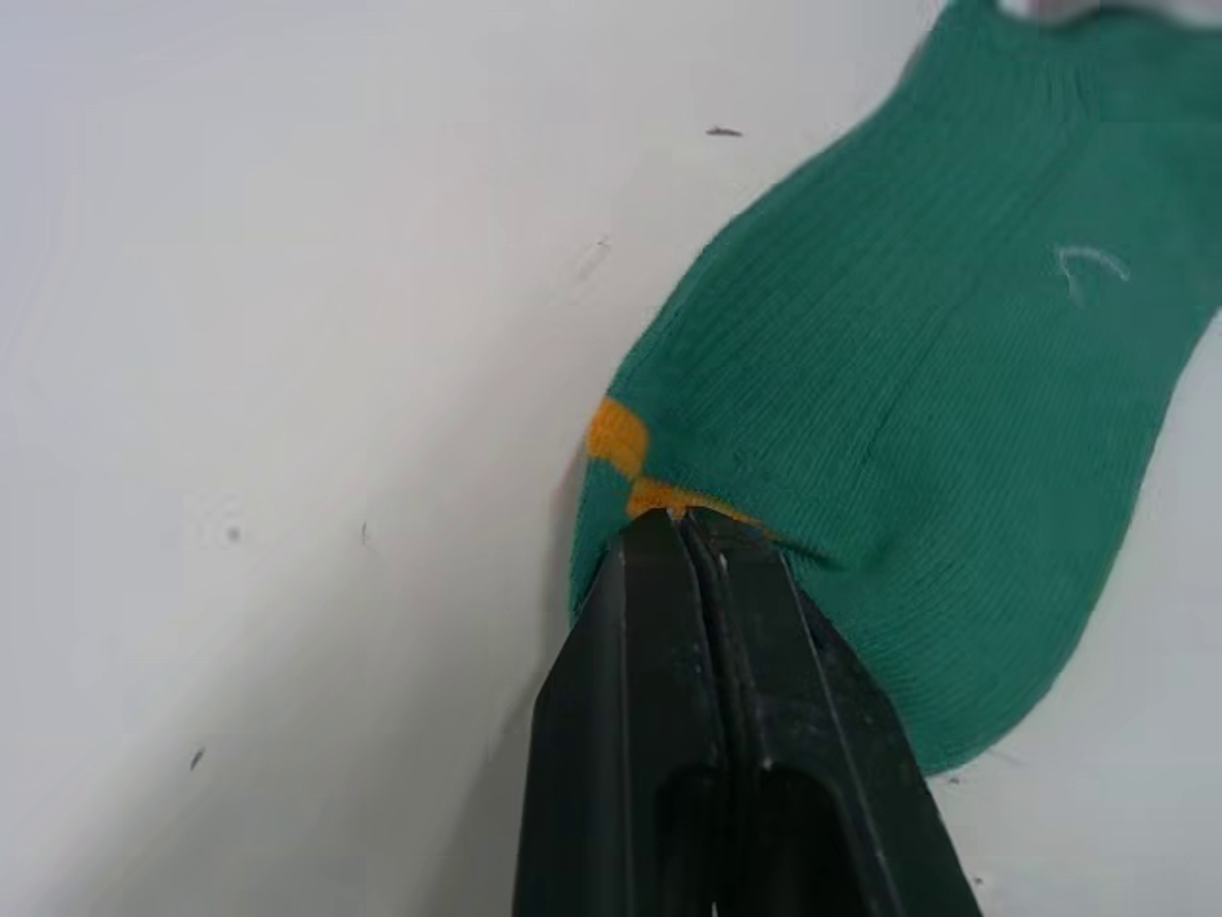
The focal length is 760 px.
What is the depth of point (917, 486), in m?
0.11
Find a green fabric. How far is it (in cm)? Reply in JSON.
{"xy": [919, 362], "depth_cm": 11.6}
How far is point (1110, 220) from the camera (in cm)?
14.3
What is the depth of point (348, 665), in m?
0.10
